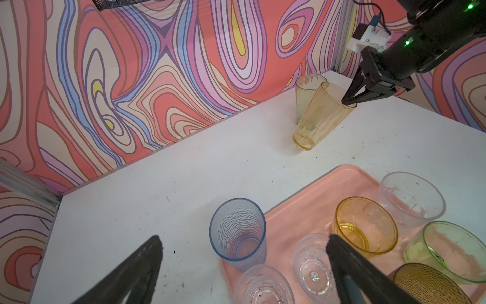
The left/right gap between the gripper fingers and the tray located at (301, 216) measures 13 centimetres right.
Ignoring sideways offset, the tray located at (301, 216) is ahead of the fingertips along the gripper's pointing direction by 21 centimetres.
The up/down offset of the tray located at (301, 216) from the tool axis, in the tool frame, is 20 centimetres down.
